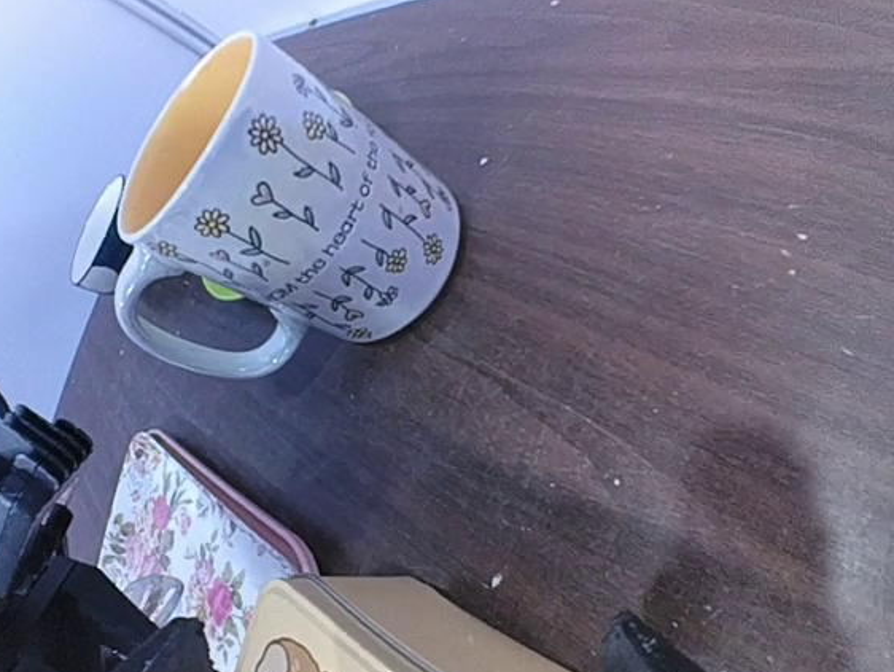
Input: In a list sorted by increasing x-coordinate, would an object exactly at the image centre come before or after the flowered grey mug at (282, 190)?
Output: after
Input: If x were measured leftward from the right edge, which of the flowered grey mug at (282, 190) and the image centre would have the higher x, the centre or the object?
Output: the object
